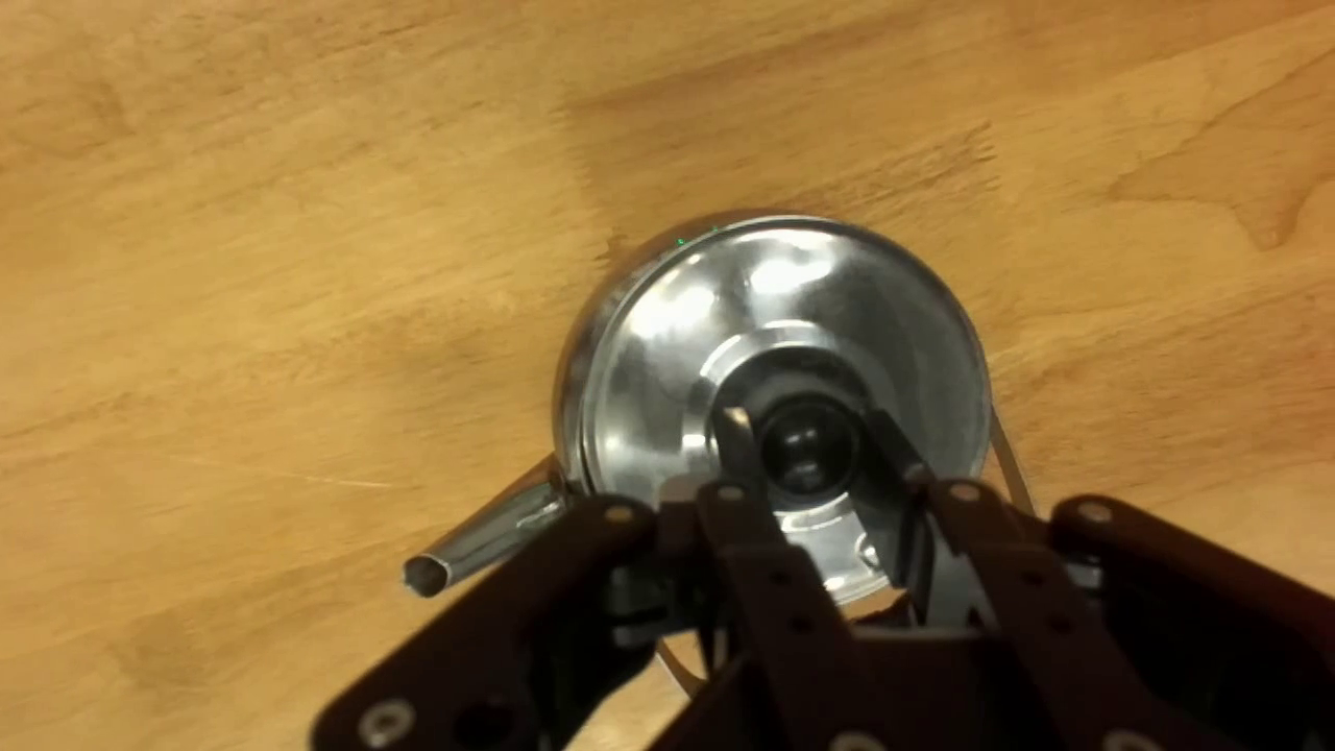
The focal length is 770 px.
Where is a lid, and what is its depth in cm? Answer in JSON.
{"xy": [790, 306], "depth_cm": 17.1}
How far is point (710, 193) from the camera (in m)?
0.252
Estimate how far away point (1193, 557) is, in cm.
10.9
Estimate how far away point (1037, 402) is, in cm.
26.8
